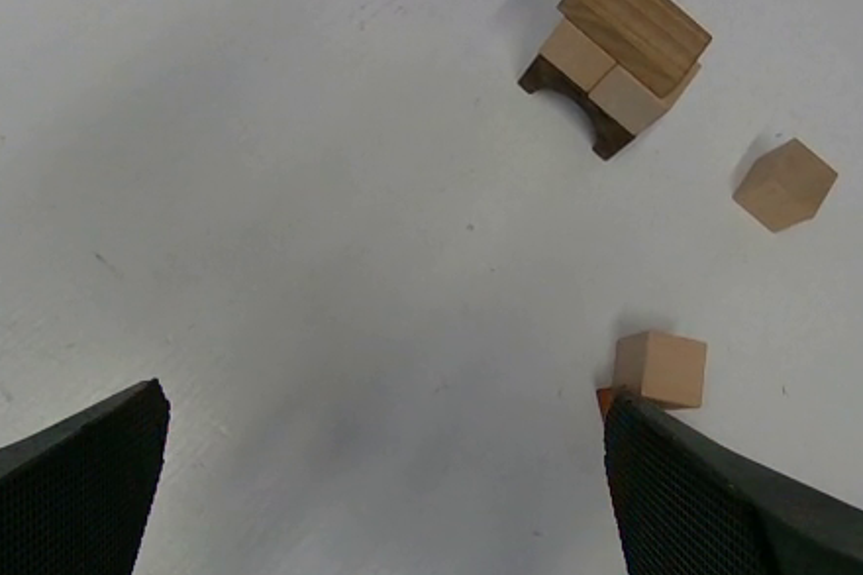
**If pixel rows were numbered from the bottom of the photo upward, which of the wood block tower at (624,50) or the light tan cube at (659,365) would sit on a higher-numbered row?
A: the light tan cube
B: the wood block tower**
B: the wood block tower

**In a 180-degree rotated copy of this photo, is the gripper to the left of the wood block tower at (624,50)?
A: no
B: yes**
A: no

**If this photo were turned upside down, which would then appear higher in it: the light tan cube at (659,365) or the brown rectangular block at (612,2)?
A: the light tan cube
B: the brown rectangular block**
A: the light tan cube

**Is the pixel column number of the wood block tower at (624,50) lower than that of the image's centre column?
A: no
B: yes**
A: no

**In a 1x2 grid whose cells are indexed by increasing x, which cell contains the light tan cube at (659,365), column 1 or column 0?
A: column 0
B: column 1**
B: column 1

